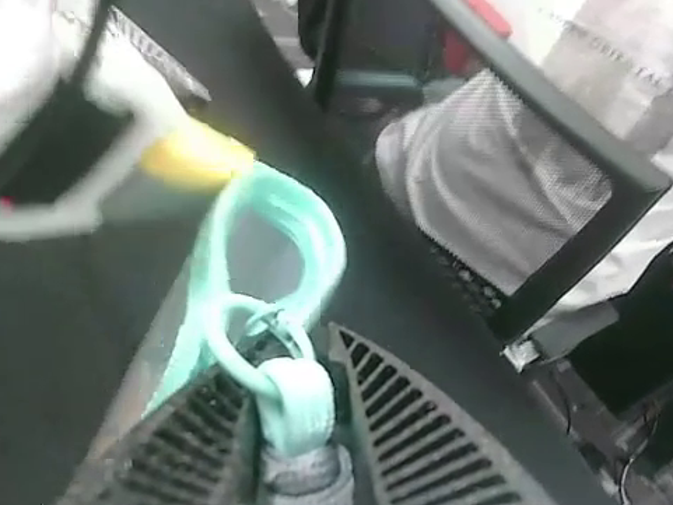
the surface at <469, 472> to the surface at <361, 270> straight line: 0.436 meters.
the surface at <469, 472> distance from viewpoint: 0.088 meters.
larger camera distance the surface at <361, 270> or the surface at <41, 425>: The surface at <361, 270>.
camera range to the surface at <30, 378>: 0.347 meters.
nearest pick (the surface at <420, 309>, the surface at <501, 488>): The surface at <501, 488>.
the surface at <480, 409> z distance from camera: 0.484 meters.
